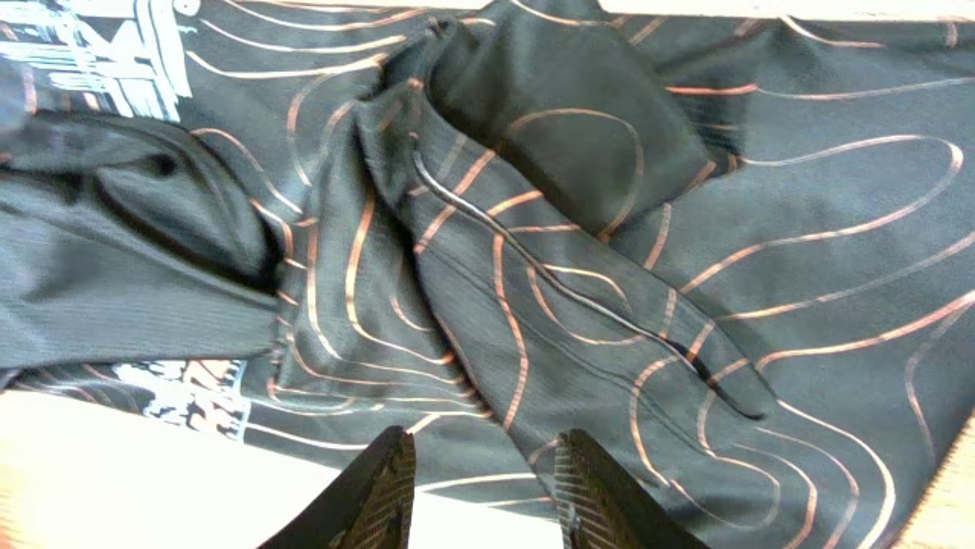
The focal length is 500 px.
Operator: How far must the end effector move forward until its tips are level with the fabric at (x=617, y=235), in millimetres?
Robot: approx. 81 mm
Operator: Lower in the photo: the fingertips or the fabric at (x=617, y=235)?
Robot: the fingertips
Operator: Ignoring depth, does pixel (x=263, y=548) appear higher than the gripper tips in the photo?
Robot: no
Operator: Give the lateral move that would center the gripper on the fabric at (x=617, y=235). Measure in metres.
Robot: 0.044 m right
